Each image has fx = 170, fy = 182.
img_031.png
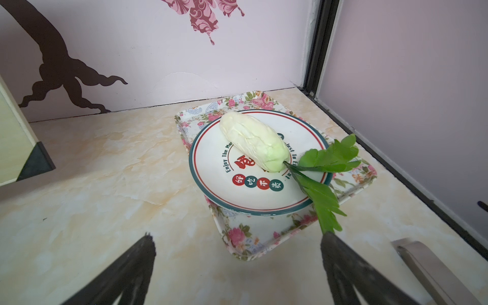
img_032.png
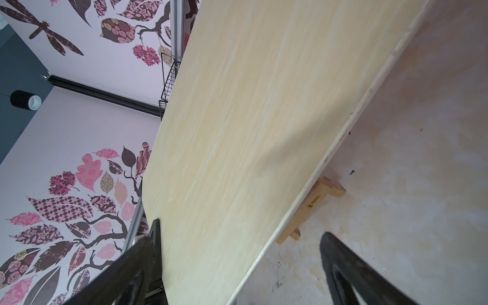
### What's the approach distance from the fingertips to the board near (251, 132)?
82 millimetres

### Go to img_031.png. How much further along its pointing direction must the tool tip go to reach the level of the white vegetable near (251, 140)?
159 millimetres

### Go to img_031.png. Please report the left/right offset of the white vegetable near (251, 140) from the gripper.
17 millimetres to the right

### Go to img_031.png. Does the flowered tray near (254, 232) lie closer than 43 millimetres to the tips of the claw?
no

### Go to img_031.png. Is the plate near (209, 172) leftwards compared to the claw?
yes

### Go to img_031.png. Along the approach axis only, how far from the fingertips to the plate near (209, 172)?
137 millimetres

